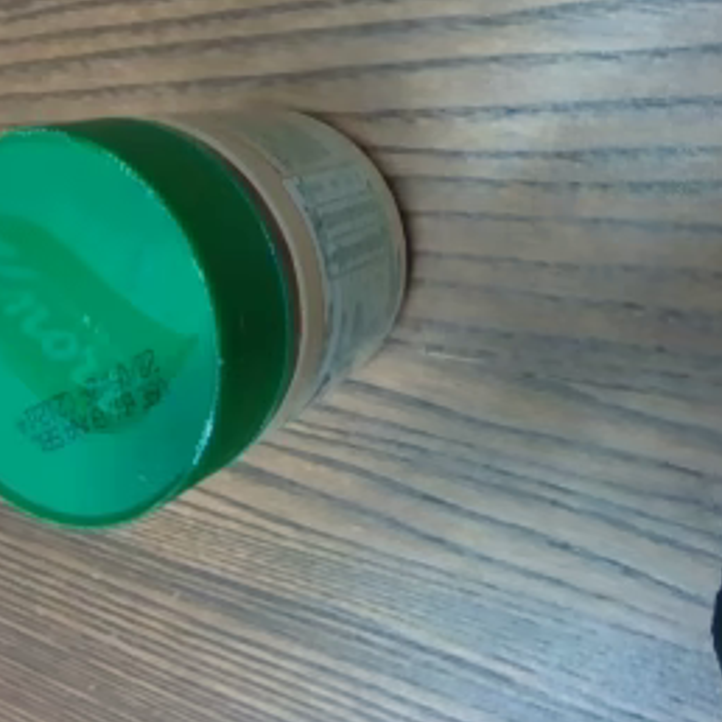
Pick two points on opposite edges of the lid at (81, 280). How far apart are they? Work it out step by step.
Physical size: about 6.0 cm
Edges: (8, 135), (185, 488)
Size in the image = sqrt((185 - 8)^2 + (488 - 135)^2) = 395 px
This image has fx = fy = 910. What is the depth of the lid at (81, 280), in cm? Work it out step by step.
Depth = focal length * physical size / size in the image = 910 * 6.0 / 395 = 13.8 cm
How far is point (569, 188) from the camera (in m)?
0.186
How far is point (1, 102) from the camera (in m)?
0.249
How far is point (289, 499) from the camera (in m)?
0.227
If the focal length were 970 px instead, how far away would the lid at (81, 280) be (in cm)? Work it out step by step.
Depth = focal length * physical size / size in the image = 970 * 6.0 / 395 = 14.7 cm
